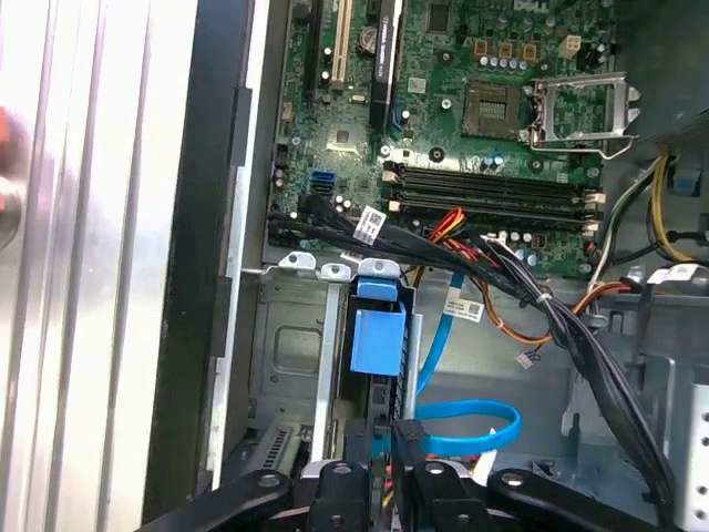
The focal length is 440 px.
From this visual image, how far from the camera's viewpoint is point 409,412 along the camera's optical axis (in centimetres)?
19.2

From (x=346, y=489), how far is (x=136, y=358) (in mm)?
293

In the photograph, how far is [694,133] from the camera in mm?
273

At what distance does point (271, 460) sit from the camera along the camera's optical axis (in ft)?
0.87

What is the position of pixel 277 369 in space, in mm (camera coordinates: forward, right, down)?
(337, -57, 76)

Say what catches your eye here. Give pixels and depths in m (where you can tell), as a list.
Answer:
- cage [290,355]: 0.337 m
- blue disk wire [471,444]

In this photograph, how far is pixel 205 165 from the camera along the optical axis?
16.9cm

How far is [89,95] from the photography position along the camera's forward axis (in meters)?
0.35

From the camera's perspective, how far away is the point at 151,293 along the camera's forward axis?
13.57 inches

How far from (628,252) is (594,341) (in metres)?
0.12

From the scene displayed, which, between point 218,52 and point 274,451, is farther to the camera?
point 274,451

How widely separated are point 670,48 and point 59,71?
0.44 m

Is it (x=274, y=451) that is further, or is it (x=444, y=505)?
(x=274, y=451)

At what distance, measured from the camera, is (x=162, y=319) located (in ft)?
0.55

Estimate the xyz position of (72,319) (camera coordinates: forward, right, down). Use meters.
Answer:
(0.344, -0.220, 0.039)

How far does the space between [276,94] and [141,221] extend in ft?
0.48

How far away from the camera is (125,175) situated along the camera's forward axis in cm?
34.7

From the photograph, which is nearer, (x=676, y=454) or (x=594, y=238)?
(x=676, y=454)
